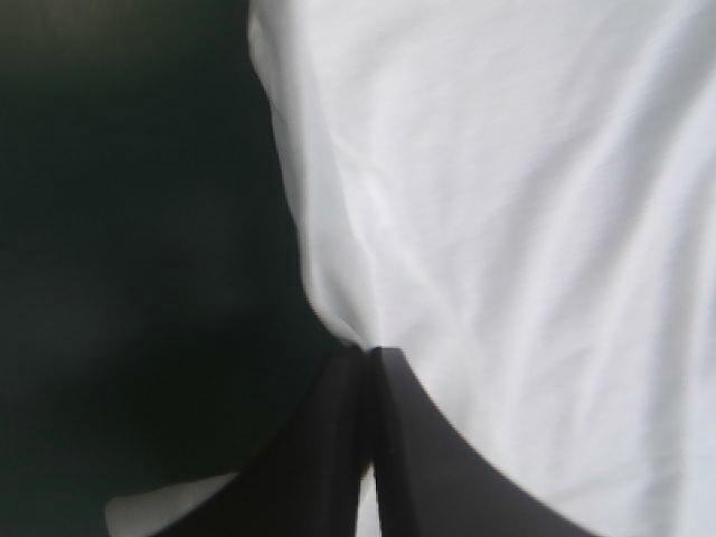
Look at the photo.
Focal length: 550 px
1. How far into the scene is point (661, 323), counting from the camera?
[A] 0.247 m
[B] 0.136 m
[A]
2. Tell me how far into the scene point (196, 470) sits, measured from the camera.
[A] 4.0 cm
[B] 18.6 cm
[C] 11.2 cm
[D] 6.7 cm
[B]
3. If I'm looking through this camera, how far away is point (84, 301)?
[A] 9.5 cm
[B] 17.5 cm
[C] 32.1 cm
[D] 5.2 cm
[B]
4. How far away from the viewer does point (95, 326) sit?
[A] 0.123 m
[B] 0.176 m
[B]
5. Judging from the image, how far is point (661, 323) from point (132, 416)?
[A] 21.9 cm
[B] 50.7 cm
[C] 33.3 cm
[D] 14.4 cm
[A]
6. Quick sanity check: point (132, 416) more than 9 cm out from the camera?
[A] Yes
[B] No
[A]
